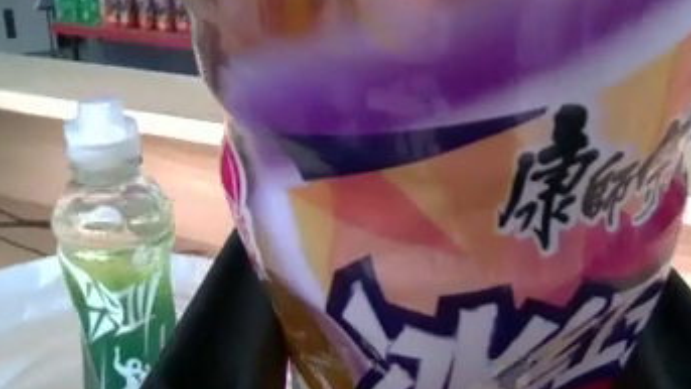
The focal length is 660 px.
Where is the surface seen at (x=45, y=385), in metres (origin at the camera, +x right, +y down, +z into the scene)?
(-0.186, 0.120, 0.414)

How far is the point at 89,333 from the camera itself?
377 mm

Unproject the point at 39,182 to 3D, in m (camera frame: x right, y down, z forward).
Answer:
(-0.346, -0.013, 0.765)

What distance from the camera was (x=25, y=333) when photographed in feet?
1.317

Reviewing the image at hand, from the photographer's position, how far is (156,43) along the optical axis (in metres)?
2.185

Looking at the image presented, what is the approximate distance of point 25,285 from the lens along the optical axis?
399 millimetres

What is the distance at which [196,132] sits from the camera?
1.769 ft

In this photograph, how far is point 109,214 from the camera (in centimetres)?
34.8

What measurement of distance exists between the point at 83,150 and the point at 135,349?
0.118 meters

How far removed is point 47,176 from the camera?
75.5 centimetres

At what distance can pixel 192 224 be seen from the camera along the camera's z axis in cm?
68.2

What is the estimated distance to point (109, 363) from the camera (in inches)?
15.02

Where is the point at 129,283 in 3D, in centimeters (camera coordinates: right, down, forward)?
(-11.7, 4.9, 36.4)
